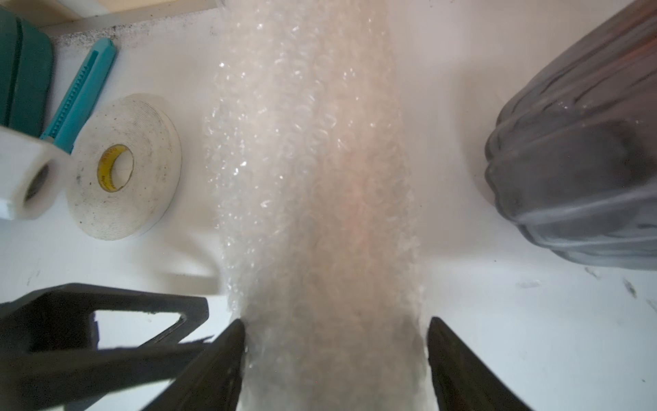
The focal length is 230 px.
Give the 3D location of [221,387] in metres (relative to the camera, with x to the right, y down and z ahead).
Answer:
(-0.037, 0.058, 0.077)

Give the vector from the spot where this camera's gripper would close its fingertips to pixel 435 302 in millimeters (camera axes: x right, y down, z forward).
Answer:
(67, 11, 57)

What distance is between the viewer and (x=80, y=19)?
264mm

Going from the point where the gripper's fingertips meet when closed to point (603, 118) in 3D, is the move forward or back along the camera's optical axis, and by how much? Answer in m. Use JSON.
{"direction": "back", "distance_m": 0.019}

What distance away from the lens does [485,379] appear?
0.065 metres

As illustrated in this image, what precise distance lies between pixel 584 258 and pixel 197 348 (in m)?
0.196

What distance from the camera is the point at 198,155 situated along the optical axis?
20.6cm

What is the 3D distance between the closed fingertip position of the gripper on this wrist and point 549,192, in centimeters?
11.0

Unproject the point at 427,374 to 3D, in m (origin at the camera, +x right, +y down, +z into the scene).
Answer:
(0.039, 0.066, 0.093)

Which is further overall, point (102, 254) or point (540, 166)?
point (102, 254)

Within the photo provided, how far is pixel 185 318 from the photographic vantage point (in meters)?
0.147

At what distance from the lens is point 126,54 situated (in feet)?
0.791

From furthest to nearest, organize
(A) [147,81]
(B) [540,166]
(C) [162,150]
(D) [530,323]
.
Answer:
1. (A) [147,81]
2. (C) [162,150]
3. (D) [530,323]
4. (B) [540,166]

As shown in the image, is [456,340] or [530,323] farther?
[530,323]

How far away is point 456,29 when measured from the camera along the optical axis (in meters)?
0.172

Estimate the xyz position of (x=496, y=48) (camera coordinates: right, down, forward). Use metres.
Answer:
(0.118, -0.103, 0.165)

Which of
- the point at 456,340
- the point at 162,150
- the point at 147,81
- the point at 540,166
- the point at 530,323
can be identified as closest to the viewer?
the point at 456,340

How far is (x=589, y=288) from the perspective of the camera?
13.6 centimetres

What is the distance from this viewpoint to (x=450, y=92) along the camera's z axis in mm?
167

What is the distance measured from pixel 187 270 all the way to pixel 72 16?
320 mm

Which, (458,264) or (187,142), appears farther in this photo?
(187,142)

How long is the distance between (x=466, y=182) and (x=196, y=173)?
21.7cm

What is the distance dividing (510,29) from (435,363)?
209 millimetres

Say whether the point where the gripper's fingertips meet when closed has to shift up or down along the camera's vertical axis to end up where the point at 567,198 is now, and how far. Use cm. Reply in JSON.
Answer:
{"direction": "up", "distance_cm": 5.2}

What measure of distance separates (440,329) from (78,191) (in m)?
0.312

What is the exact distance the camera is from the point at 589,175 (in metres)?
0.084
